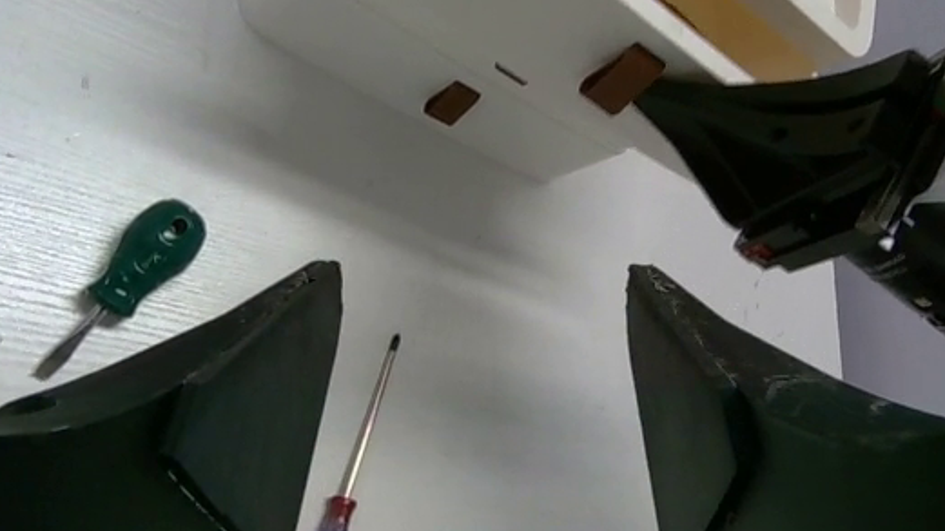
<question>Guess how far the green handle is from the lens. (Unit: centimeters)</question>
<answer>34 centimetres</answer>
